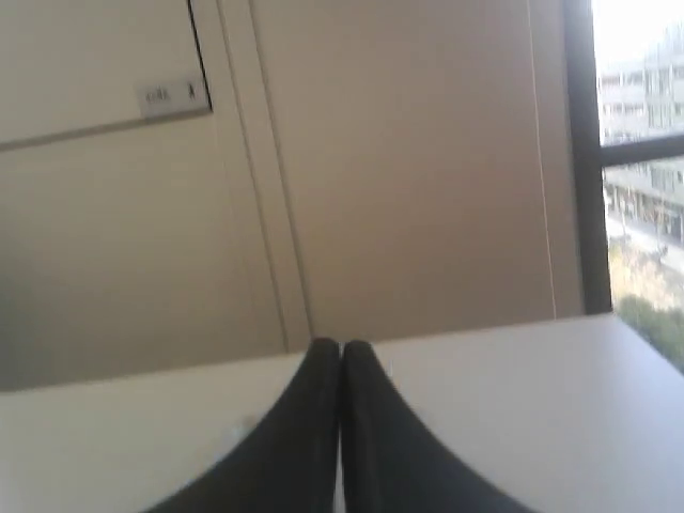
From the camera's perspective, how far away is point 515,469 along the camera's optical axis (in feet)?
1.270

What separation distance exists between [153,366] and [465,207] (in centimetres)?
59.7

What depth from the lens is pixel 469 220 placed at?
0.803 m

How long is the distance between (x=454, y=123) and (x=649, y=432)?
496 mm

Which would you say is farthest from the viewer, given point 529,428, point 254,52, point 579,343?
point 254,52

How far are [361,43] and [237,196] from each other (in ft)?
0.980

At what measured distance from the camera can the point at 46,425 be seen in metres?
0.572

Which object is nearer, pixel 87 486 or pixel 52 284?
pixel 87 486

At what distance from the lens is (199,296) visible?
34.90 inches

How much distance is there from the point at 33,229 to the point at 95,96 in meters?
0.249

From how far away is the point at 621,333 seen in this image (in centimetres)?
51.4

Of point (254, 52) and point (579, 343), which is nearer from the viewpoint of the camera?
point (579, 343)

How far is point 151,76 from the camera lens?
2.674 ft

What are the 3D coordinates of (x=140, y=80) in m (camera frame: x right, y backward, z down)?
(-0.309, -0.819, -0.239)

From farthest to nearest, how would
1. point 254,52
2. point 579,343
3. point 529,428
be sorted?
1. point 254,52
2. point 579,343
3. point 529,428

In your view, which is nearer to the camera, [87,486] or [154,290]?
[87,486]

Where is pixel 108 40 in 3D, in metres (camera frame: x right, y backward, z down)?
(-0.352, -0.806, -0.297)

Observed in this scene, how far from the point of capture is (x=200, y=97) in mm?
815

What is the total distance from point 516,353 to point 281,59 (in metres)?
0.518

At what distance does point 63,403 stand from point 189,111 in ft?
1.465

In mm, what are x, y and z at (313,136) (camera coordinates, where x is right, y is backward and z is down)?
(-41, -795, -150)

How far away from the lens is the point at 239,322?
0.891 metres

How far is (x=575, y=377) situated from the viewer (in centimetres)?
46.3
